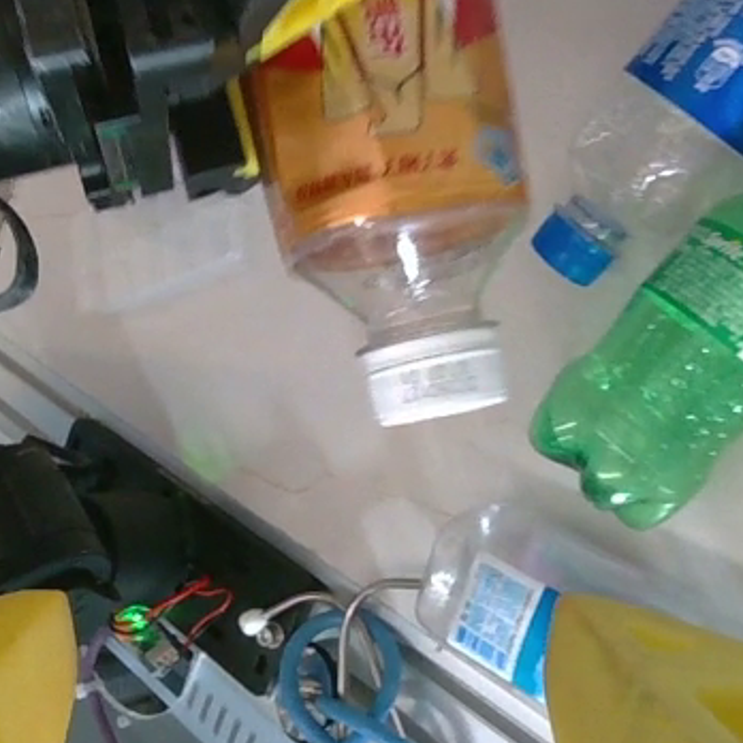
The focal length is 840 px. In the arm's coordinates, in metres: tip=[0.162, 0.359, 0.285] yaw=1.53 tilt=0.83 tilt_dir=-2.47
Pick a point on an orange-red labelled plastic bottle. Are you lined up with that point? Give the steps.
Orange-red labelled plastic bottle: pixel (385, 101)
Where the gripper would land if lowered vertically: (731, 503)
Offset right in the image ≈ -0.025 m
Offset up in the image ≈ 0.089 m
Image right, in the arm's axes = (cos(yaw), sin(yaw)) = (cos(1.53), sin(1.53)) = (0.041, 0.999)
Image up, in the arm's axes = (-sin(yaw), cos(yaw)) = (-0.999, 0.041)
Move = offset right × image right + offset up × image up = -0.025 × (0.041, 0.999) + 0.089 × (-0.999, 0.041) = (-0.090, -0.021) m
New position = tip + move = (0.162, 0.359) + (-0.090, -0.021) = (0.072, 0.338) m
Distance to move = √((-0.090)² + (-0.021)²) = 0.092 m
Lined up (within 0.02 m)? 0.092 ≥ 0.02, so no
